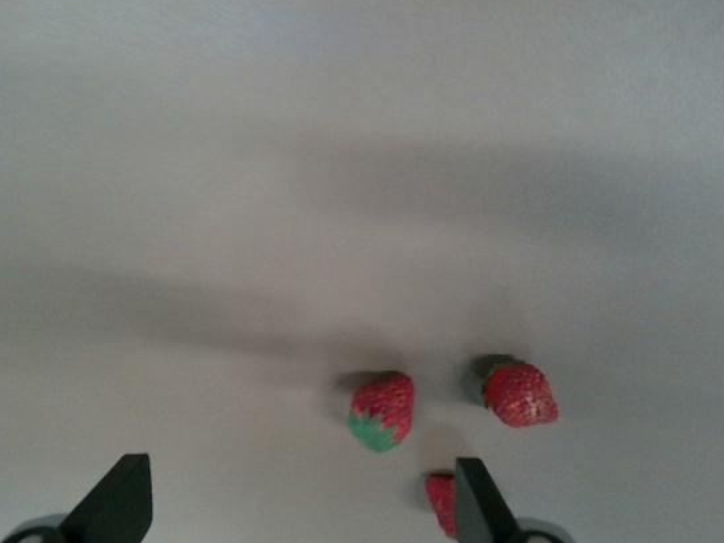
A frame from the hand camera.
Question: How far away is the red strawberry at 382,404 from the hand's fingertips (mm)? Leave out the unit.
Answer: 82

